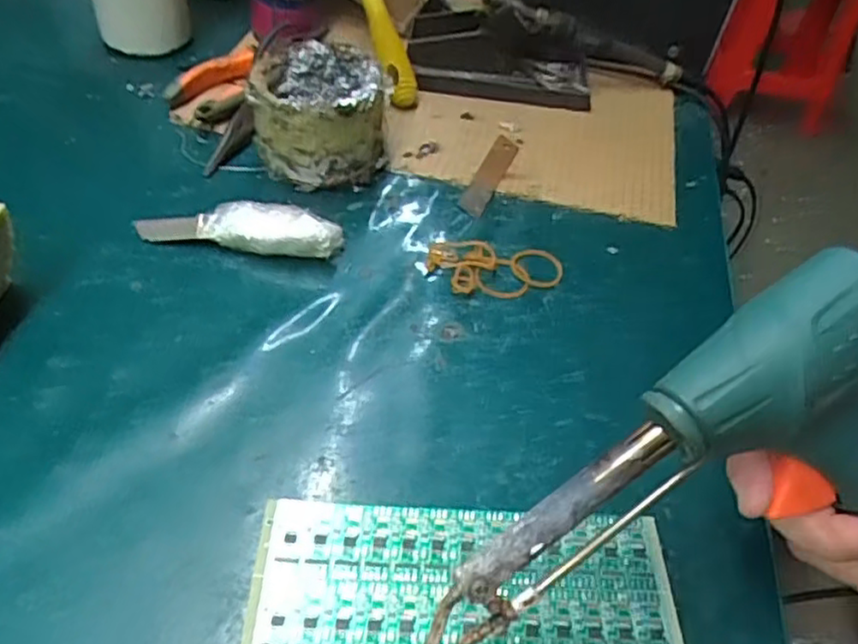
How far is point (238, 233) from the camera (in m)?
0.380
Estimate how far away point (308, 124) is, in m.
0.396
